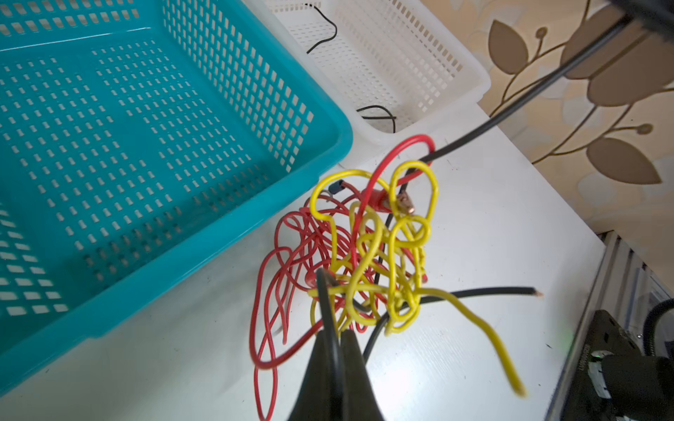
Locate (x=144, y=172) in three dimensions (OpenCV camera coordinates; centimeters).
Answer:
(-19.1, -3.5, 23.3)

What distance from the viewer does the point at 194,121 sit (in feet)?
0.896

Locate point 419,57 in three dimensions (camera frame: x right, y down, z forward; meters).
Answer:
(0.131, -0.227, 0.372)

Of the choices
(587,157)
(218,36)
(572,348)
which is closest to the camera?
(218,36)

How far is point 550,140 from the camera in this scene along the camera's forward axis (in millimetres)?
490

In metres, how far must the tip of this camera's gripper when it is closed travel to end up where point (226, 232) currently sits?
0.084

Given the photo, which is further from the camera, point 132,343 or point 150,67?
point 150,67

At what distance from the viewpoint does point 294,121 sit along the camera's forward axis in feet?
0.754

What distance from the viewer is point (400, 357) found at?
23.9 centimetres

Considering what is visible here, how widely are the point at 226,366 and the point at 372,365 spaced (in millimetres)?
132

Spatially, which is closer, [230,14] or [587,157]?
[230,14]

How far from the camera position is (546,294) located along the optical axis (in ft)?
1.115

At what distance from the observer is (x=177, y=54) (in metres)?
0.300

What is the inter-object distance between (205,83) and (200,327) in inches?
10.36

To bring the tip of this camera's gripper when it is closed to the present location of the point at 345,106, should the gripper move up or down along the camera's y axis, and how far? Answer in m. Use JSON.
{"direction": "up", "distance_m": 0.138}

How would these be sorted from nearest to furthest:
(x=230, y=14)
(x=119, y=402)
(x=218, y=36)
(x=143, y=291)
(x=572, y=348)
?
(x=143, y=291)
(x=119, y=402)
(x=230, y=14)
(x=218, y=36)
(x=572, y=348)

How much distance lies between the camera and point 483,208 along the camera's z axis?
0.372 m

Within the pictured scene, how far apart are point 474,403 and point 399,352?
94 millimetres

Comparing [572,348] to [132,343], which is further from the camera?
[572,348]

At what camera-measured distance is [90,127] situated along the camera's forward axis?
9.20 inches

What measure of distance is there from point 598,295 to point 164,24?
0.730m

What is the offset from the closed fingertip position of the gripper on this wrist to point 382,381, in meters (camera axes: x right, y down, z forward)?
(0.045, 0.103, 0.131)

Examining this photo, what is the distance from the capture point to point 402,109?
15.72 inches

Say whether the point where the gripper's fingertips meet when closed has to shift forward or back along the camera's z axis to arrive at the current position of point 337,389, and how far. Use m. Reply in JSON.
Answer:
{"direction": "back", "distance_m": 0.029}

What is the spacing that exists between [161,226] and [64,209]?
0.074m

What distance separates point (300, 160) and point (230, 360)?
181 millimetres

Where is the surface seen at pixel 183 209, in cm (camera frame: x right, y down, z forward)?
(-15.1, 0.0, 23.0)
